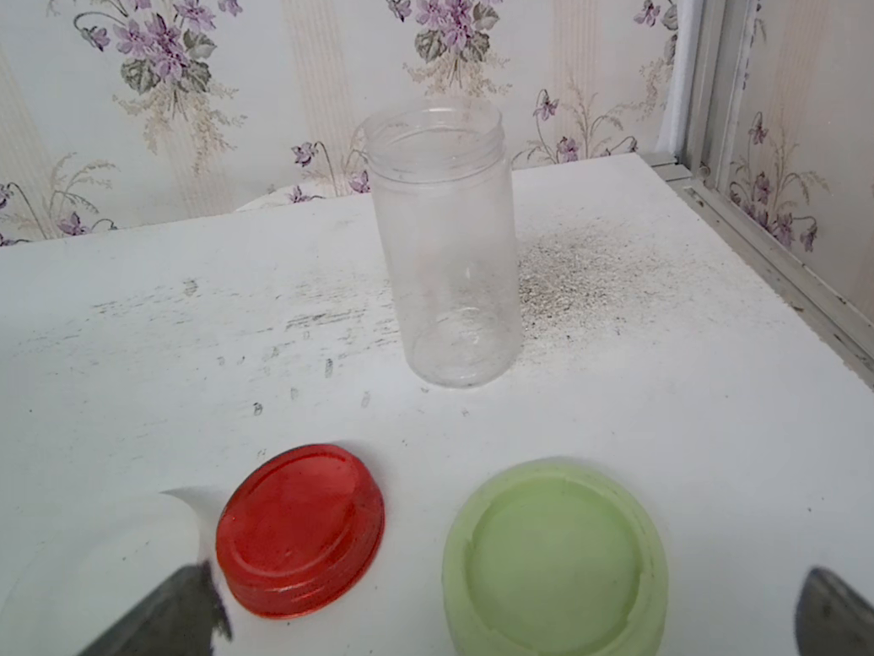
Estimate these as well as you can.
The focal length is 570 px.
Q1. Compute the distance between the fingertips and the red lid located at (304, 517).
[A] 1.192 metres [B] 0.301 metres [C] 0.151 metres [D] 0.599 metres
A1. C

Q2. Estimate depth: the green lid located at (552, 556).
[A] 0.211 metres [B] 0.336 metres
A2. A

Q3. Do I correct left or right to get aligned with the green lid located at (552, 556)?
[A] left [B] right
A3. B

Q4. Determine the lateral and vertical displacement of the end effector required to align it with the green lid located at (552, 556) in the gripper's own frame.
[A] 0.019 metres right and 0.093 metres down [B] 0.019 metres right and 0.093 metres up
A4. A

